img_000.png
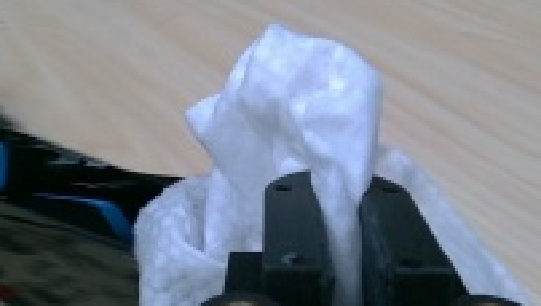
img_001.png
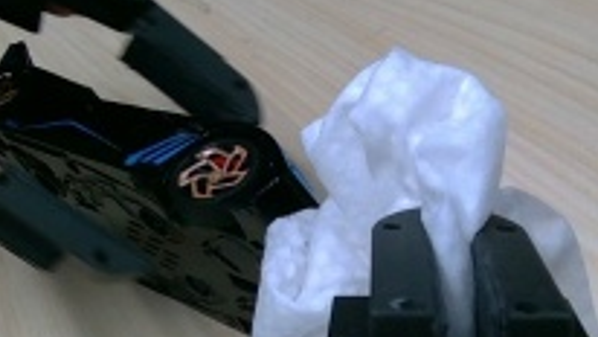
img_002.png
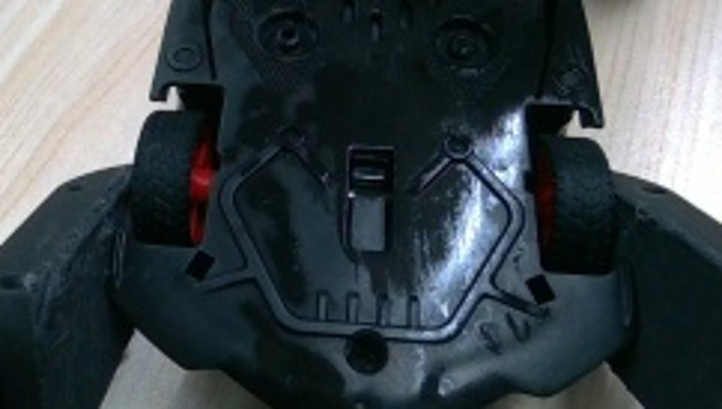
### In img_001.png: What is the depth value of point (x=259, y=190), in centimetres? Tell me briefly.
12.5 cm, roughly.

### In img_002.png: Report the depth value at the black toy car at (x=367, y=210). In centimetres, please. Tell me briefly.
The depth is 8.0 cm.

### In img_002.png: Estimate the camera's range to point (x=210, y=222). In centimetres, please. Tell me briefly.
Approximately 7.9 cm.

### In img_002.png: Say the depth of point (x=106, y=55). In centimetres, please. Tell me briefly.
The camera is 15.0 cm from point (x=106, y=55).

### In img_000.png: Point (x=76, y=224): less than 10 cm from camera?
no

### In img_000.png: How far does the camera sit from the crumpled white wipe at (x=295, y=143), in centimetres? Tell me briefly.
About 10.7 cm from the camera.

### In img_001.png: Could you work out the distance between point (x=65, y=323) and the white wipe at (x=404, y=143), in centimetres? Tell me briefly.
That's roughly 14.9 cm.

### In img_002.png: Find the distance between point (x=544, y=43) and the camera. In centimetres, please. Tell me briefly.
That's 9.0 cm.

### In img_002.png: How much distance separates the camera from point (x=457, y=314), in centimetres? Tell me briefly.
7.6 cm from the camera.

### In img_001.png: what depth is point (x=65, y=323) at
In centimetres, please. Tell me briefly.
Estimated at 21.1 cm.

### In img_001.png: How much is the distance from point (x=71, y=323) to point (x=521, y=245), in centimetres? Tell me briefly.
That's roughly 16.7 cm.

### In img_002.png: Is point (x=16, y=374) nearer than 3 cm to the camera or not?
no

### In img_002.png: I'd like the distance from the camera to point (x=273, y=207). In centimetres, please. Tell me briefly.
The camera is 8.0 cm from point (x=273, y=207).

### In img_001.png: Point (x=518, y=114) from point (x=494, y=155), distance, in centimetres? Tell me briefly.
~14.3 cm

